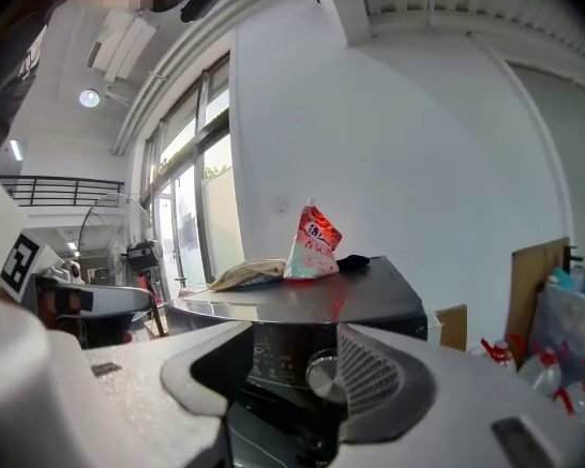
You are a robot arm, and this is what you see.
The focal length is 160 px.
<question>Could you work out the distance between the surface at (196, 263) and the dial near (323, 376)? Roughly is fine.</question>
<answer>about 231 cm</answer>
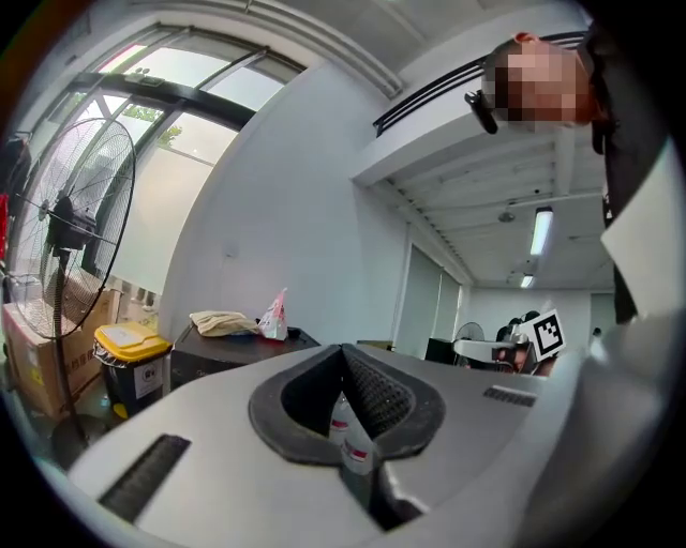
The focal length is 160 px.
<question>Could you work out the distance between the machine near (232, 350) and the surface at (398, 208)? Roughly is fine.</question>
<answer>about 223 cm</answer>
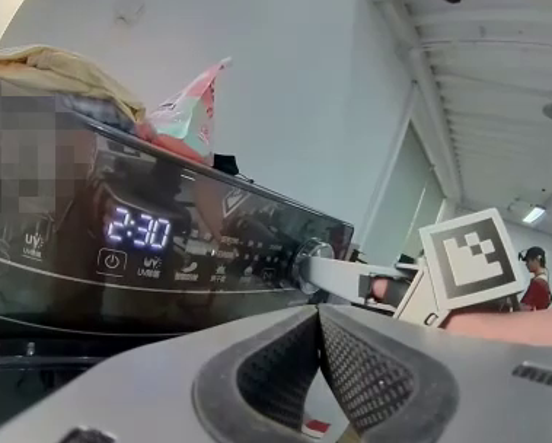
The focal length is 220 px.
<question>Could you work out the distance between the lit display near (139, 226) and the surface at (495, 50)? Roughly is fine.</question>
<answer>about 241 cm</answer>
